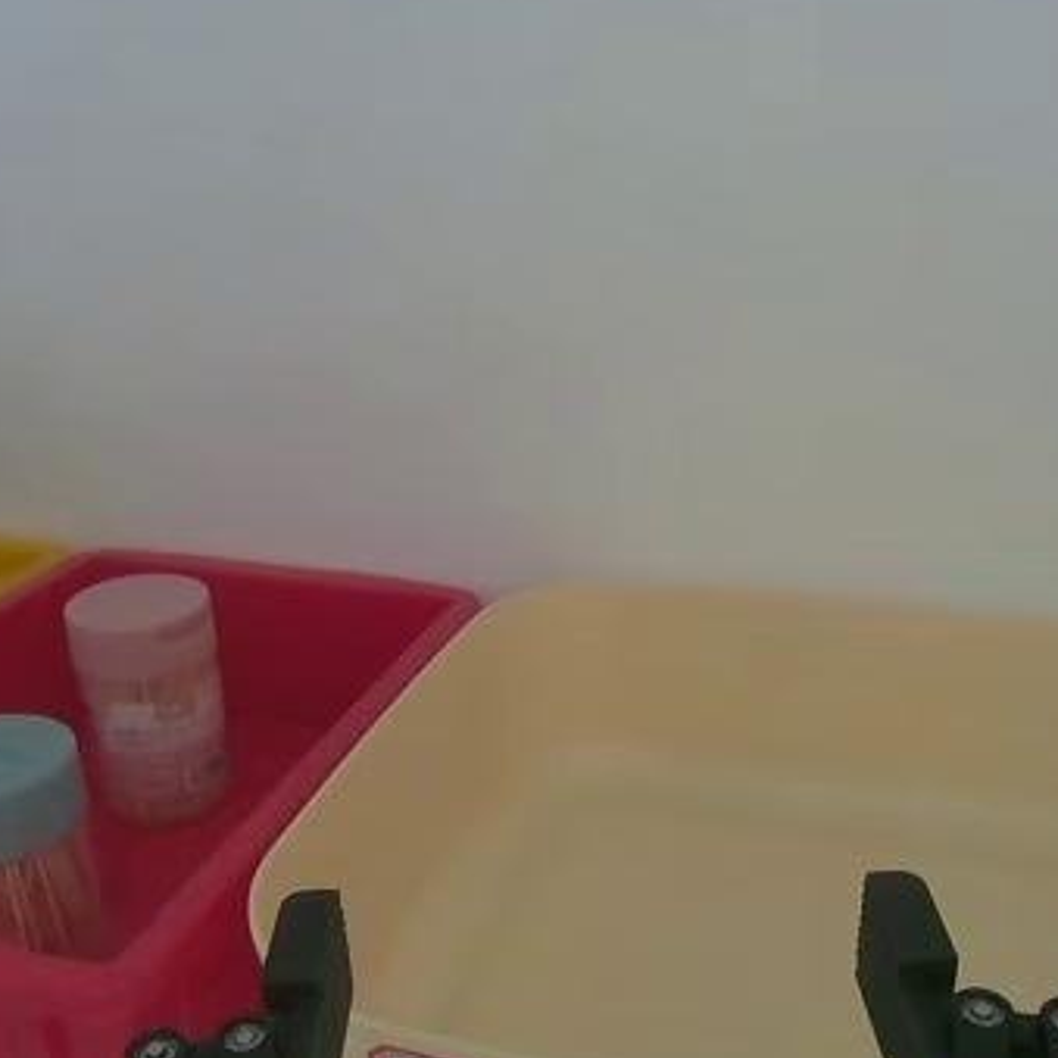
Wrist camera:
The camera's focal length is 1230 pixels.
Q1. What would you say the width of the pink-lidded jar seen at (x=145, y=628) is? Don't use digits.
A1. four centimetres

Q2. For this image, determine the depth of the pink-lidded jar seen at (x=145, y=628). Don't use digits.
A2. forty-one centimetres

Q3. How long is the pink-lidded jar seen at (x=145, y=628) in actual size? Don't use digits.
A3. nine centimetres

